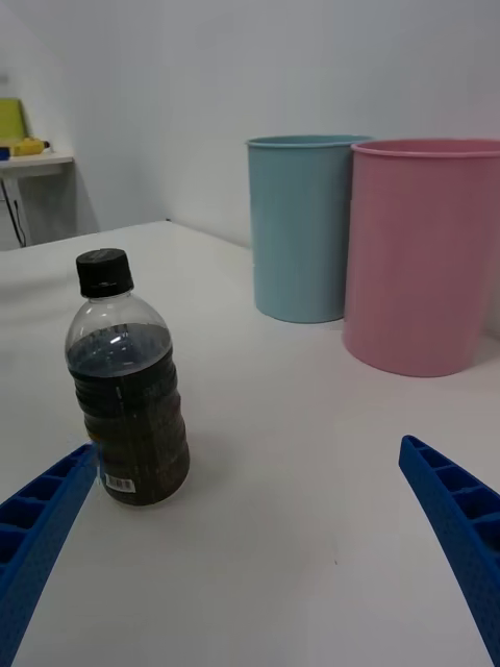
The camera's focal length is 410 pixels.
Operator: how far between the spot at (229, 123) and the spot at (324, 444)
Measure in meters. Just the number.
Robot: 0.666
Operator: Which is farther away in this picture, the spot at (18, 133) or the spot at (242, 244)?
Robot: spot at (18, 133)
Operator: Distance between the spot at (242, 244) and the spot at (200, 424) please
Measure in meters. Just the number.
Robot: 0.566
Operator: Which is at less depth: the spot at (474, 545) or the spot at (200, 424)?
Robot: spot at (474, 545)
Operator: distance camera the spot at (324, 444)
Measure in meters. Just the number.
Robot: 0.358
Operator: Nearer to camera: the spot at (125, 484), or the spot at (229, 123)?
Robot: spot at (125, 484)
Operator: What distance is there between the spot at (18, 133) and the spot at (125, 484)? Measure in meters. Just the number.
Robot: 2.122
